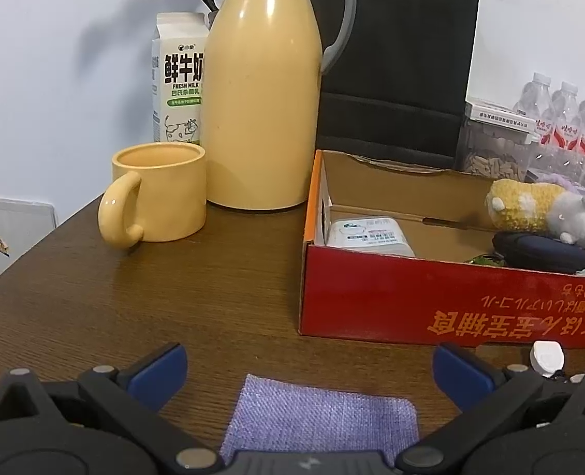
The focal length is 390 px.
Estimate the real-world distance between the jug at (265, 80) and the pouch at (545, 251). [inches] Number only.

12.5

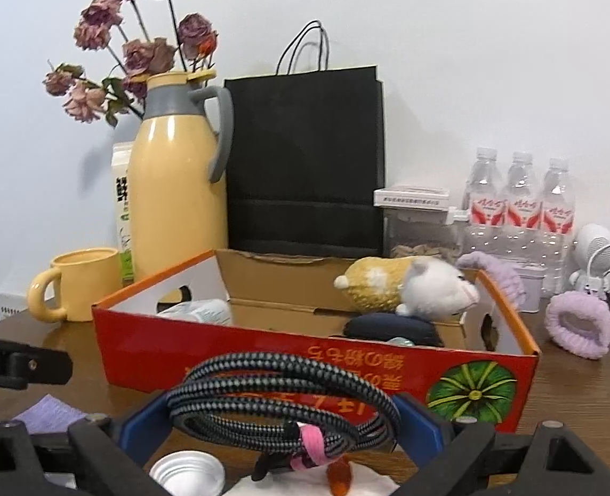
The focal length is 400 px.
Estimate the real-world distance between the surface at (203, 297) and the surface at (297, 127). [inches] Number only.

11.6

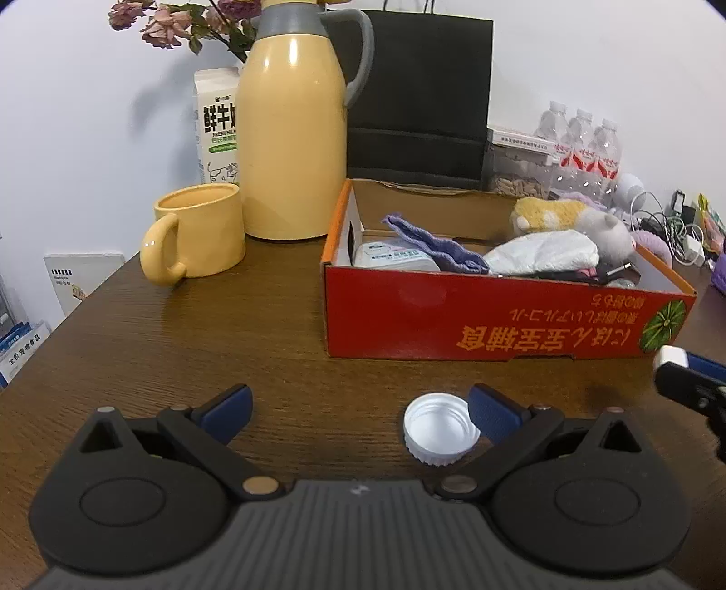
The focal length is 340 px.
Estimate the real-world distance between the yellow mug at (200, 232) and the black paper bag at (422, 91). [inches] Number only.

14.6

